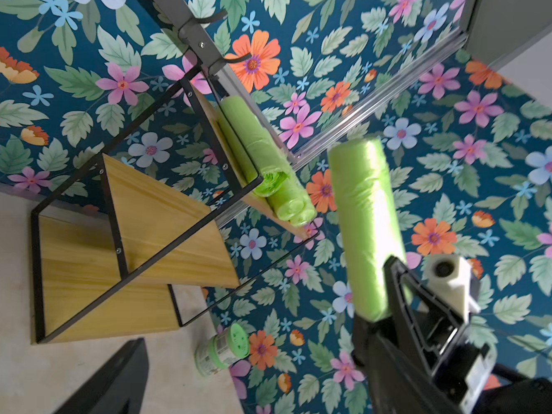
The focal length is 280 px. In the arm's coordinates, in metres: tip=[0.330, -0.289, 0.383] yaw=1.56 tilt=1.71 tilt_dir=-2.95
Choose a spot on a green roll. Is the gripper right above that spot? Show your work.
Green roll: pixel (359, 180)
Spot straight below the gripper: below the picture
Error right in the picture ≈ 0.018 m
Error up in the picture ≈ 0.128 m
Picture right, in the arm's axes = (cos(yaw), sin(yaw)) = (cos(1.56), sin(1.56)) = (0.011, 1.000)
Picture up, in the arm's axes = (-sin(yaw), cos(yaw)) = (-1.000, 0.011)
Move = error right · picture right + error up · picture up = 0.018 · (0.011, 1.000) + 0.128 · (-1.000, 0.011) = (-0.128, 0.019) m
Target = tip + move = (0.330, -0.289) + (-0.128, 0.019) = (0.202, -0.270) m
Length of the move = √((-0.128)² + 0.019²) = 0.129 m
Lined up (within 0.02 m)? 0.129 ≥ 0.02, so no
